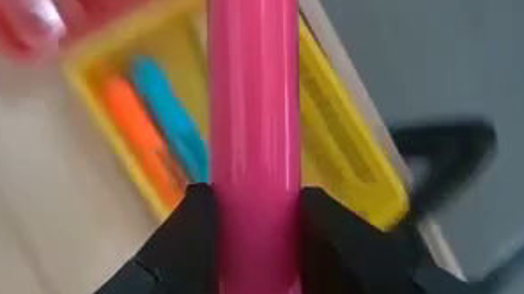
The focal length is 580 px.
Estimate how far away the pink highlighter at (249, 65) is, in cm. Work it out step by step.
True size ~ 1.6 cm
Opposite edges: (209, 66), (295, 64)
Size in the image = sqrt((295 - 209)**2 + (66 - 64)**2) = 86 px
Distance = focal length * true size / size in the image = 580 * 1.6 / 86 = 10.8 cm
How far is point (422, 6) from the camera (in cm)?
140.7
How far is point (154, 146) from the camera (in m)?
0.301
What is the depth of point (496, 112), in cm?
144.0
